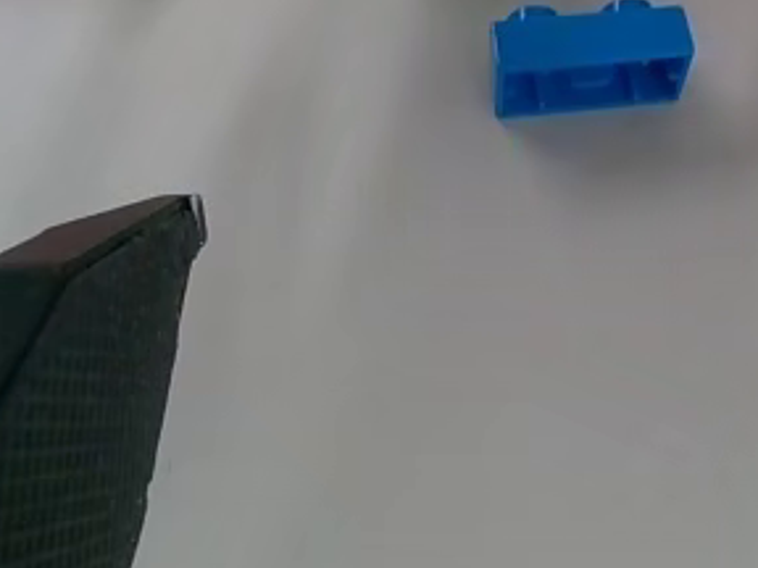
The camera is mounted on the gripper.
Before I go further, how long is the small blue block at 593,56? Reply in plain English.
3.3 cm.
Jaw opening for the small blue block at 593,56? Reply in plain English.
1.8 cm wide.
How far away from the viewer does the small blue block at 593,56 sit? Reply in plain English.
Close to 16.7 cm.
